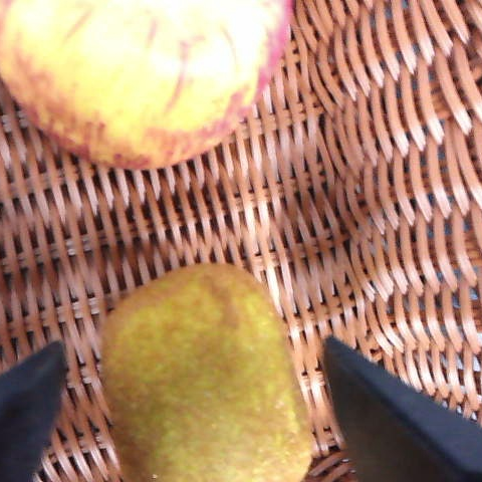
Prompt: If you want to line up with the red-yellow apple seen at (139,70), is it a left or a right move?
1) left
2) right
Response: 1

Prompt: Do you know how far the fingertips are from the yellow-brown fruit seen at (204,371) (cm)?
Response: 1.7 centimeters

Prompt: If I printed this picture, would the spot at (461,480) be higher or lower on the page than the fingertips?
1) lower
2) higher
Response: 1

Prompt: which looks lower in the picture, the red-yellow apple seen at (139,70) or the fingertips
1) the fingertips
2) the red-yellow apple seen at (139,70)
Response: 1

